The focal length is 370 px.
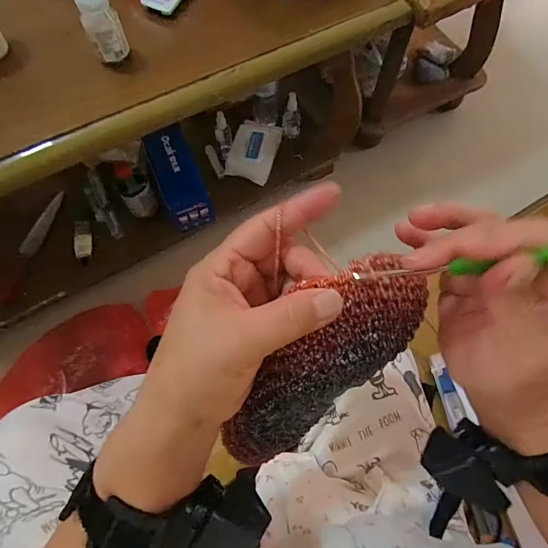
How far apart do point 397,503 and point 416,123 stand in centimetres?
99.7

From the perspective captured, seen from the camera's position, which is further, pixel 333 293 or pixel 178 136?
pixel 178 136

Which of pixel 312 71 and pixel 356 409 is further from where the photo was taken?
pixel 312 71

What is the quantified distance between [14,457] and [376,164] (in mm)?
1064

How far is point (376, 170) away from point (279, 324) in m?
1.06

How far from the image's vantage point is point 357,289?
0.610ft

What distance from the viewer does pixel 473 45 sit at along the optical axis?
2.978 ft

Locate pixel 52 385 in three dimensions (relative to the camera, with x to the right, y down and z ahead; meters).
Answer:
(-0.342, 0.172, 0.579)

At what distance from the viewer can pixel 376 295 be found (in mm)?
195

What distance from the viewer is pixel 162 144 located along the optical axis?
0.77m

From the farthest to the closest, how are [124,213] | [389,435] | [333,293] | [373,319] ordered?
1. [124,213]
2. [389,435]
3. [373,319]
4. [333,293]

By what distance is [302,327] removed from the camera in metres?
0.17

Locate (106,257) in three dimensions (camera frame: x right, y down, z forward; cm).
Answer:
(-38.0, -3.7, 84.9)

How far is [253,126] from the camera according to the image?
0.92 meters

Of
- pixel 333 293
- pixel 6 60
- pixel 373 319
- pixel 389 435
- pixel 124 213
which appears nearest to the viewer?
pixel 333 293

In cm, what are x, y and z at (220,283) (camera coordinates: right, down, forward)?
(-2.7, 0.5, 18.7)

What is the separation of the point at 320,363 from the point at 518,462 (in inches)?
5.95

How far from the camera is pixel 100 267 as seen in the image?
84.5 cm

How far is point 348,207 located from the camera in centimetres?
115.7

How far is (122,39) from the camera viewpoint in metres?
0.50

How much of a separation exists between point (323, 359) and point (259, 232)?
74 millimetres

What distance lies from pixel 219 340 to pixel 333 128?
891 mm
